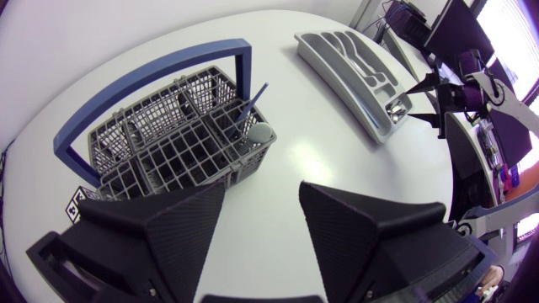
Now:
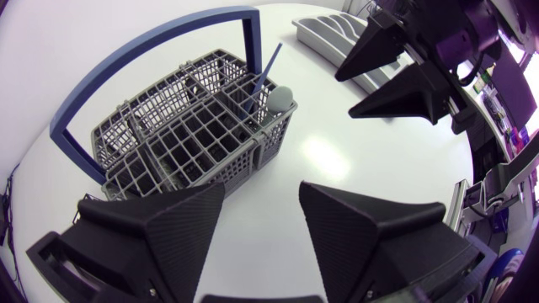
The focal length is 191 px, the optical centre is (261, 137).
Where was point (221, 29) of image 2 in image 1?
[223, 33]
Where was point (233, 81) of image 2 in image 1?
[222, 104]
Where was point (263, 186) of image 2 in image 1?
[239, 198]
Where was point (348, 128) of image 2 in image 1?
[329, 152]
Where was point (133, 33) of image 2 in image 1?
[137, 25]
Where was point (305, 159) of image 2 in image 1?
[282, 178]
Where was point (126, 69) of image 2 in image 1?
[126, 62]
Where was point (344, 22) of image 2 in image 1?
[348, 40]
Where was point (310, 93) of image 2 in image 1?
[298, 113]
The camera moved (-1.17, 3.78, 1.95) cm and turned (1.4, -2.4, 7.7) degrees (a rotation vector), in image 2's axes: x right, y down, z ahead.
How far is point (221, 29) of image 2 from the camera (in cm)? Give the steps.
In image 1: (223, 33)
Lens distortion: too large to triangulate
Depth by eye ≈ 49.2 cm
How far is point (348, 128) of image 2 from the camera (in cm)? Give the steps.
In image 1: (329, 152)
Lens distortion: too large to triangulate
Depth by eye ≈ 34.3 cm
